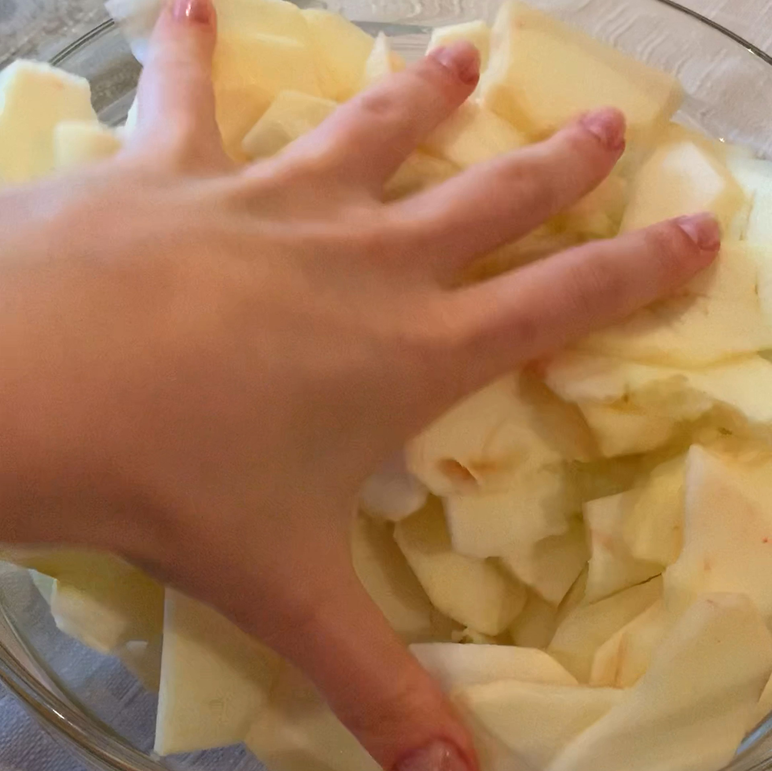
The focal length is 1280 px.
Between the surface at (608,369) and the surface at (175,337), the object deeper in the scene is the surface at (608,369).
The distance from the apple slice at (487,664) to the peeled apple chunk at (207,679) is 7 cm.
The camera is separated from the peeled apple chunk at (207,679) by 32 cm.
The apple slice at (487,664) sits 32 cm from the camera.
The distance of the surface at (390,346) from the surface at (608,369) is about 6 cm.
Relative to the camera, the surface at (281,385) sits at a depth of 29 cm.
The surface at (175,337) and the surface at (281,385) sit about 3 cm from each other.
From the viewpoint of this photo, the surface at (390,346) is 31 cm away.
